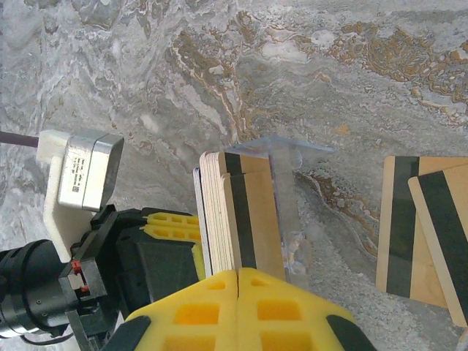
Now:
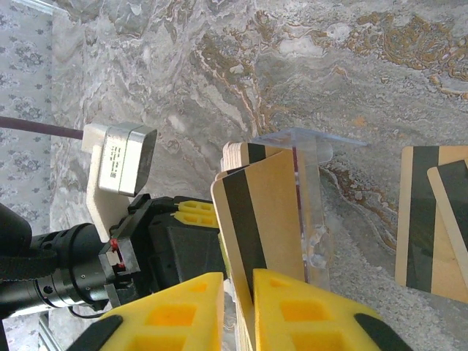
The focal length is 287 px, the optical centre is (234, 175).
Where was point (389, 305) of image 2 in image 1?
[369, 310]
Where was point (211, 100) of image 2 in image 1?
[188, 101]
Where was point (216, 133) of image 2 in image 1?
[193, 135]
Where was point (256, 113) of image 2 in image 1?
[236, 116]
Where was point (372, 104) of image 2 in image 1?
[356, 112]
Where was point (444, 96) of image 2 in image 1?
[424, 109]
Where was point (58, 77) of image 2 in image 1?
[10, 66]
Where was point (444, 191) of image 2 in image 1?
[423, 200]
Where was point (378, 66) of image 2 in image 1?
[362, 75]
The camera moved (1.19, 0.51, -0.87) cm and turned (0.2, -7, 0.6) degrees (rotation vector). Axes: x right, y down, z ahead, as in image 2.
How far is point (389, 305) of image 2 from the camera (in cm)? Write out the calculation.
In image 1: (369, 310)
Lens distortion: small
With the camera's turn undone = (369, 310) rotated by (-0.2, 7, -0.6) degrees = (417, 319)
Parallax in x = 417 - 389 = 28 px
Pixels from centre = 417 - 234 = 183 px
Depth = (focal length × move right - pixels from centre × move ahead) / parallax = (287 × 1.19 - 183 × (-0.87)) / 28 = (341.53 - (-159.21)) / 28 = 500.74 / 28 = 17.9 cm
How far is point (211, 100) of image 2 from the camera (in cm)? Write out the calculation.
In image 1: (188, 101)
Lens distortion: small
With the camera's turn undone = (188, 101) rotated by (-0.2, 7, -0.6) degrees = (223, 103)
Parallax in x = 223 - 211 = 12 px
Pixels from centre = 223 - 234 = -11 px
Depth = (focal length × move right - pixels from centre × move ahead) / parallax = (287 × 1.19 - (-11) × (-0.87)) / 12 = (341.53 - 9.57) / 12 = 331.96 / 12 = 27.7 cm
